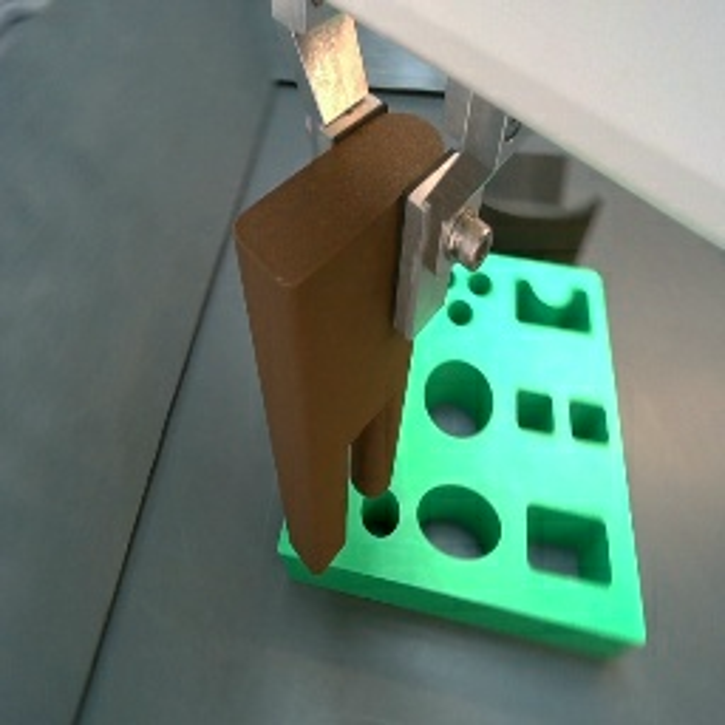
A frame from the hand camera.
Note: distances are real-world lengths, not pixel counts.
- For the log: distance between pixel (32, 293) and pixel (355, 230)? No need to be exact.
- 318 millimeters
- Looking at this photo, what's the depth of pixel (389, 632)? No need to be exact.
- 315 millimeters
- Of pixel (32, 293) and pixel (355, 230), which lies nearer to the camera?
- pixel (355, 230)
